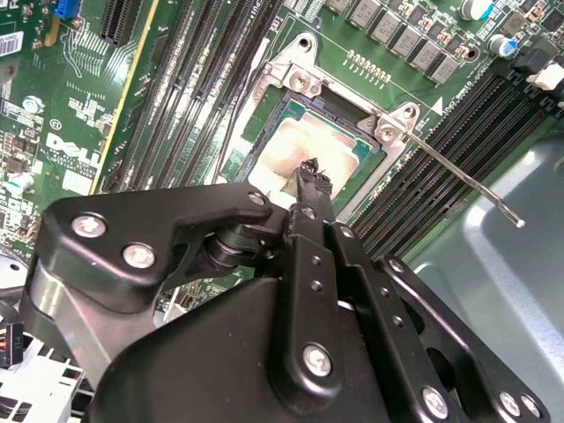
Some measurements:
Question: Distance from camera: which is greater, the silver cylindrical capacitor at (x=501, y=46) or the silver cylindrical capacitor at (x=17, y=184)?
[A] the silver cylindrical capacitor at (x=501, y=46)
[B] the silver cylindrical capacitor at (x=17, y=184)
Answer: [B]

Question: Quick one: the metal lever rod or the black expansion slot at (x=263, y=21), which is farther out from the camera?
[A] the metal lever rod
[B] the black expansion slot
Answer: [B]

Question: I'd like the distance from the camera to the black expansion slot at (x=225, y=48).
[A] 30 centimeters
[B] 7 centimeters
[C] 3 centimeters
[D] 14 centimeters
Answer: [D]

